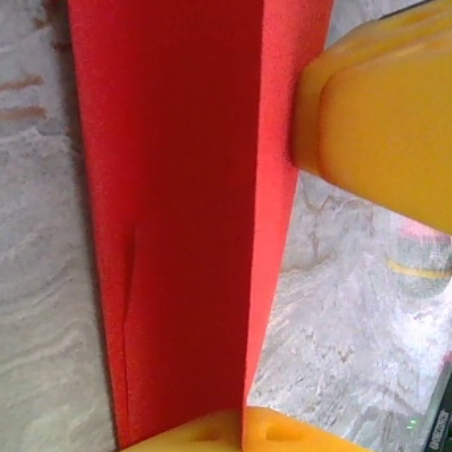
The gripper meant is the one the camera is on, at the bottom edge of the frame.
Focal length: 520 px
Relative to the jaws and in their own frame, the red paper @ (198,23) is 0.5 centimetres left, 6.8 centimetres up and 0.2 centimetres forward.
